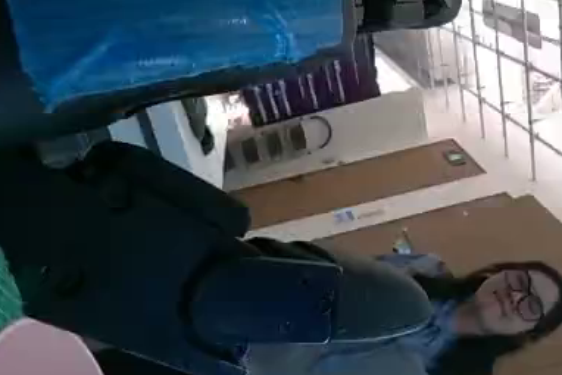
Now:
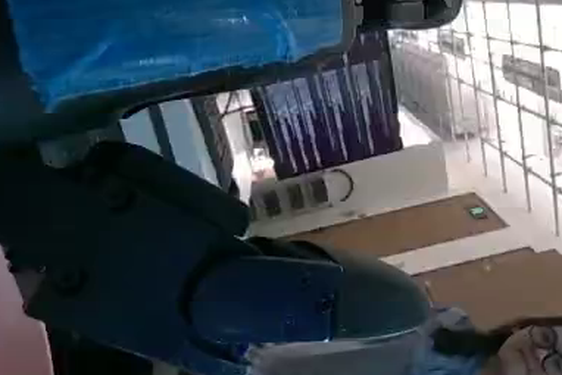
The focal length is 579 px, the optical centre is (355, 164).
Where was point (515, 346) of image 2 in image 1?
[490, 289]
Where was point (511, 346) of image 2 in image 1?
[486, 289]
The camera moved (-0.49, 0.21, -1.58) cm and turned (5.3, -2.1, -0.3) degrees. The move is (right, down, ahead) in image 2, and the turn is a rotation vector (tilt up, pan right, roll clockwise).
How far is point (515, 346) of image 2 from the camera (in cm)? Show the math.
In image 1: (490, 289)
Lens distortion: small
Without the rotation = (490, 289) rotated by (-5.3, 2.1, 0.3) degrees = (515, 349)
Disparity in y = 349 - 346 = 3 px, too small to triangulate
Depth by eye ≈ 127.7 cm
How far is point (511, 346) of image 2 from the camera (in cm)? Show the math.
In image 1: (486, 289)
Lens distortion: small
Without the rotation = (486, 289) rotated by (-5.3, 2.1, 0.3) degrees = (511, 349)
Disparity in y = 349 - 346 = 3 px, too small to triangulate
Depth by eye ≈ 128.0 cm
